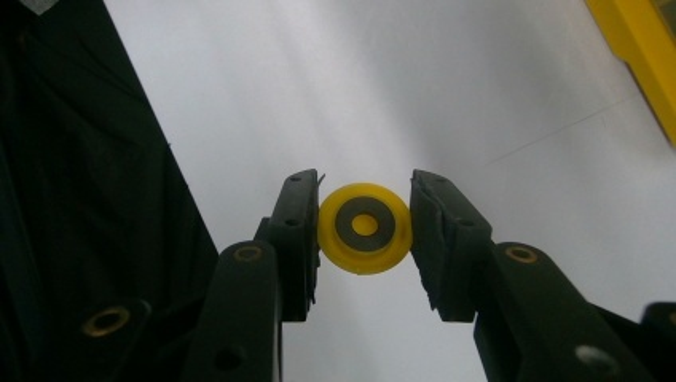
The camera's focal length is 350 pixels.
**Can you measure the small yellow wheel seen at 365,228 to pixel 412,89? I need it in centimetres.**
18.2 centimeters.

**Estimate the distance that separates pixel 157,253 and pixel 367,300. I need it in centimetres.**
21.6 centimeters.

**Pixel 157,253 — depth? I need it in centimetres.**
33.9 centimeters.

**How much distance separates the camera from the small yellow wheel seen at 365,228? I need it in centimetres.**
8.9 centimeters.

**Which is closer to where the photo was taken from, pixel 377,225 or pixel 412,89?**
Pixel 377,225.

